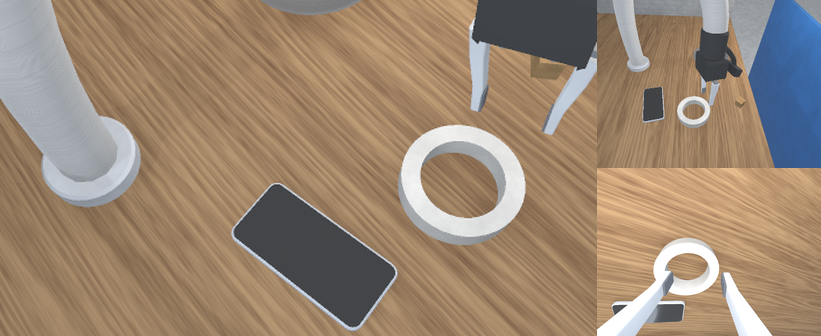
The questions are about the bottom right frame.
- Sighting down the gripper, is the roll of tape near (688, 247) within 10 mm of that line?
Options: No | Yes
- No
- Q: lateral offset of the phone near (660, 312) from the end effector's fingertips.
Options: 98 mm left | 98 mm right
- 98 mm left
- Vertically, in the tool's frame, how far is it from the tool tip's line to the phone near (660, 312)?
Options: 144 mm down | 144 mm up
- 144 mm down
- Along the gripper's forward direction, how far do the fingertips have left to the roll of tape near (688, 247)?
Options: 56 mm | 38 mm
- 56 mm
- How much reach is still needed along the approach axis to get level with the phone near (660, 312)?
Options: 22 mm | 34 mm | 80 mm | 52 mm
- 80 mm
